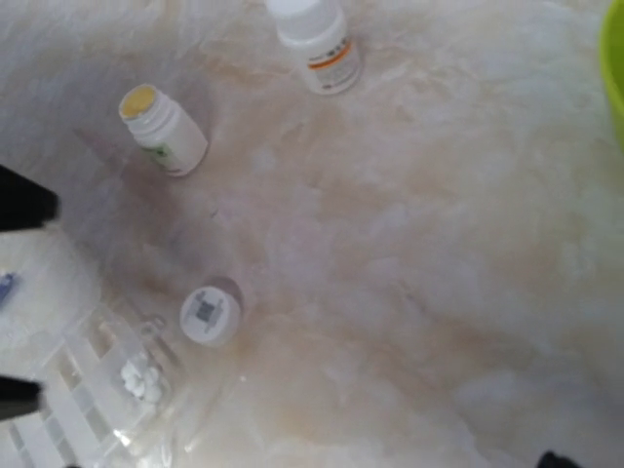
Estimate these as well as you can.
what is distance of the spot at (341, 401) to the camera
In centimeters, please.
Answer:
19.3 centimeters.
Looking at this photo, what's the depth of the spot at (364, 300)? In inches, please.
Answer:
Close to 8.1 inches.
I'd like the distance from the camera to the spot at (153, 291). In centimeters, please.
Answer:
The depth is 24.5 centimeters.
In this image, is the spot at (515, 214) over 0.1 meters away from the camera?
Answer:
Yes
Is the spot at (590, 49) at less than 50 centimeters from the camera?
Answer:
Yes
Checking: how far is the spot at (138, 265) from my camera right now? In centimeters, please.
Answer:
Around 25.4 centimeters.
